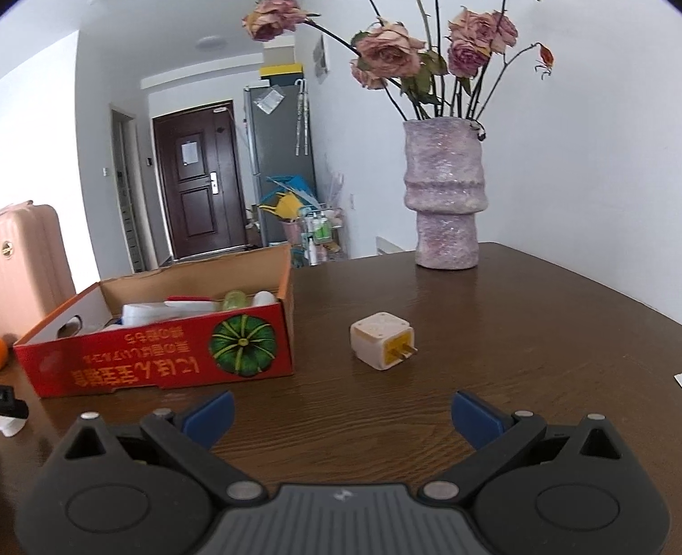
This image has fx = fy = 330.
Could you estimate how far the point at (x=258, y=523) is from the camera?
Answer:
0.042 metres
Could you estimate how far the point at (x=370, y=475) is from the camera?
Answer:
0.171 metres
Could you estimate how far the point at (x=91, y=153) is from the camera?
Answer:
2.181 metres
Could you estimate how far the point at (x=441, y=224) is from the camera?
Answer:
0.497 metres
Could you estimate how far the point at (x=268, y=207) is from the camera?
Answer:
2.735 metres
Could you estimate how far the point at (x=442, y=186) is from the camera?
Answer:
0.465 metres
